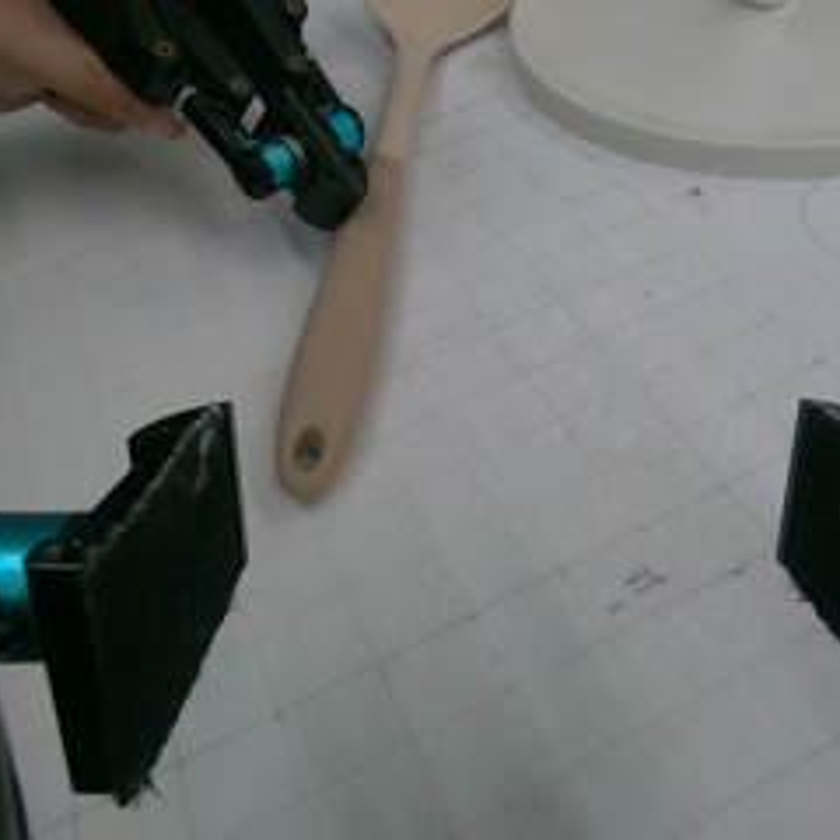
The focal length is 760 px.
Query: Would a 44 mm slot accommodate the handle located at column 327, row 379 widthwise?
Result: yep
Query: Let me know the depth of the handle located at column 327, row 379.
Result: about 20.9 cm
